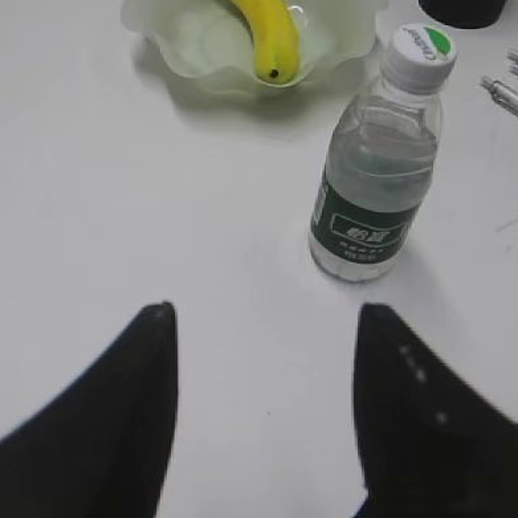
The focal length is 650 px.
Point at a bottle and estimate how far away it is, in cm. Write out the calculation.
Position in the image: (376, 160)
Opposite edges: (331, 139), (434, 164)
Apparent size = sqrt((434 - 331)**2 + (164 - 139)**2) = 106 px
Actual size ~ 5.5 cm
Depth = focal length * actual size / apparent size = 650 * 5.5 / 106 = 33.7 cm
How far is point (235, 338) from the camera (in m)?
0.380
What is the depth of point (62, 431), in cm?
7.7
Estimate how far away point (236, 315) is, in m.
0.390
